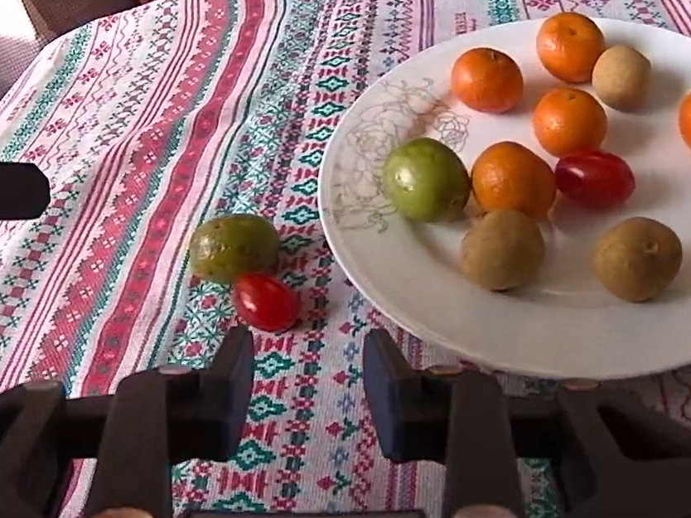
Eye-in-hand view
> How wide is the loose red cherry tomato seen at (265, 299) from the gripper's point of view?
around 2.4 centimetres
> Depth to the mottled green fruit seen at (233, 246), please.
around 22.7 centimetres
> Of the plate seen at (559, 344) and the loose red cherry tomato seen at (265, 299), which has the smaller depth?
the plate
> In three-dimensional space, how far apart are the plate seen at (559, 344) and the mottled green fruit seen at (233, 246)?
around 12.0 centimetres
